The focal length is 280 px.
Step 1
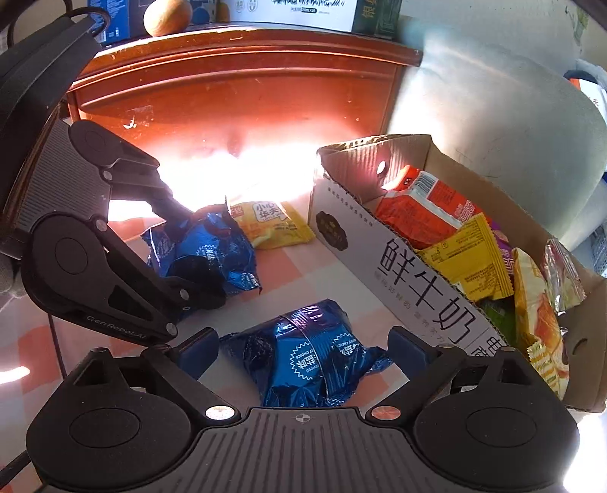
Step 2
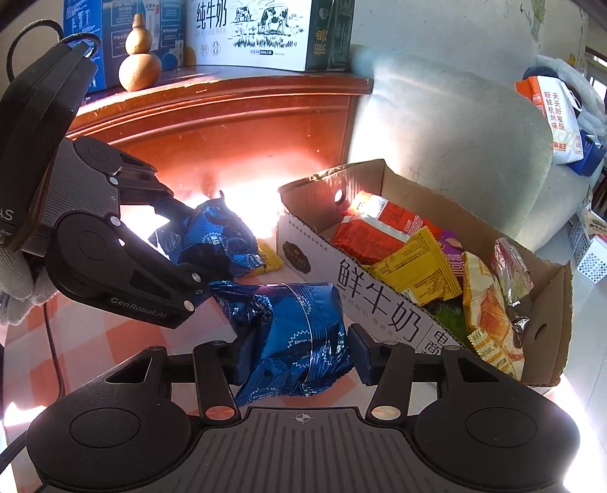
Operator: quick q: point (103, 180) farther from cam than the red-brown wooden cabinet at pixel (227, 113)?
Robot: No.
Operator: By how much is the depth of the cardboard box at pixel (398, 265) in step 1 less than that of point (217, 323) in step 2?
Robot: 2.2 inches.
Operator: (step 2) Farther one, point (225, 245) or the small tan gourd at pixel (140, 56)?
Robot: The small tan gourd at pixel (140, 56).
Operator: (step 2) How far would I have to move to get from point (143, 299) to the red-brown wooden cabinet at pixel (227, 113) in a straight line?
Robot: 11.6 inches.
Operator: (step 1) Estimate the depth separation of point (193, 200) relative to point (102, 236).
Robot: 7.0 inches.
